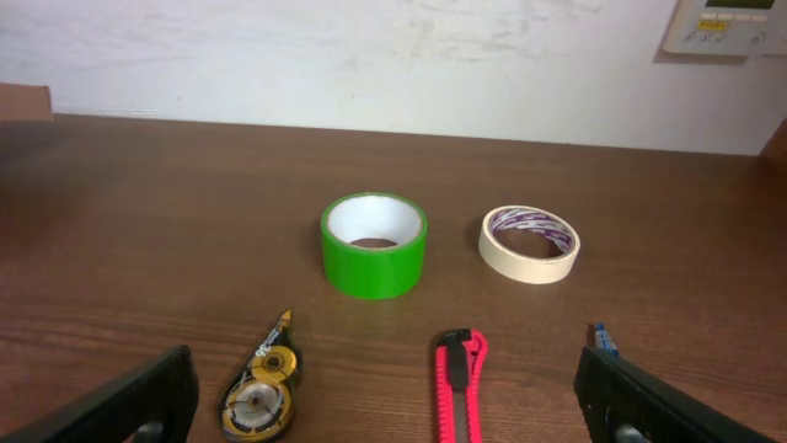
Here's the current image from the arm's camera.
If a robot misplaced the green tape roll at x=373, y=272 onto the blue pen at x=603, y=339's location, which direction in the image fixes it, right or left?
Left
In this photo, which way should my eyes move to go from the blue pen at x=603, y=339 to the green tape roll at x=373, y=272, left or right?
Left
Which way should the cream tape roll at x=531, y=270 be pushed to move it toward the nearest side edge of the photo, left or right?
Right
